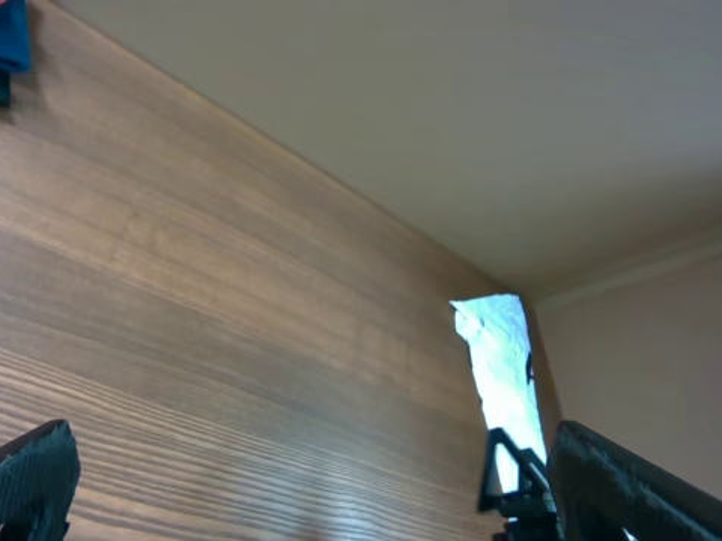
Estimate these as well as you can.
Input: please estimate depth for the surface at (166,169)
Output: about 64.4 cm
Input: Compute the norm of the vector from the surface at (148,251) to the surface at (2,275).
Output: about 15.8 cm
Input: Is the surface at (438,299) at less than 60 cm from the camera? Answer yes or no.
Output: no
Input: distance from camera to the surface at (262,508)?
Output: about 51.6 cm
